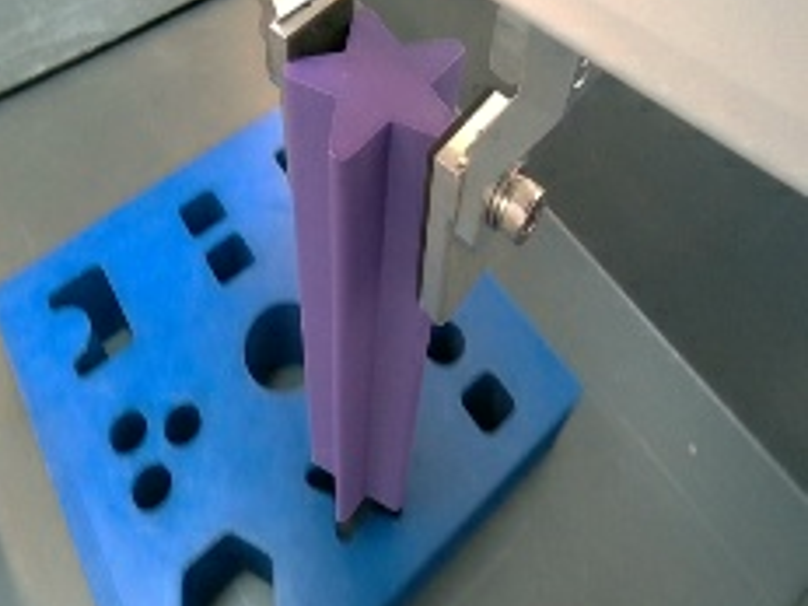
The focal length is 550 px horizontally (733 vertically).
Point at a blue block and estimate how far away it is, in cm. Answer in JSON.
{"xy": [152, 366], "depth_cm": 27.6}
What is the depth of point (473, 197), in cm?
11.1
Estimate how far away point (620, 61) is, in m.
0.075
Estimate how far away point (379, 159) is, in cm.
12.3
